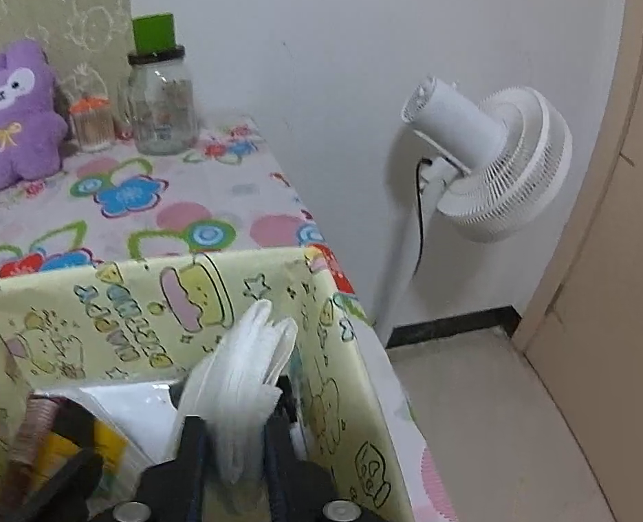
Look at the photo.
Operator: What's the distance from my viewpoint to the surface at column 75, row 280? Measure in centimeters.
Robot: The depth is 18.0 cm.
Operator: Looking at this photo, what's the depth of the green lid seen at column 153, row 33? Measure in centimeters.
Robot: Depth: 42.5 cm.
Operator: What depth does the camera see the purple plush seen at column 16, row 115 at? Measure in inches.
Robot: 16.5 in from the camera.
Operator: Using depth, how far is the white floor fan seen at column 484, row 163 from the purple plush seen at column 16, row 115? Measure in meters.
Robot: Roughly 0.671 m.
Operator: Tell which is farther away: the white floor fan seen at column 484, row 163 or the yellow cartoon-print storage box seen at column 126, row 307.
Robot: It's the white floor fan.
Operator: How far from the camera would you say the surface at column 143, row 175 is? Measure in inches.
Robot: About 18.5 in.
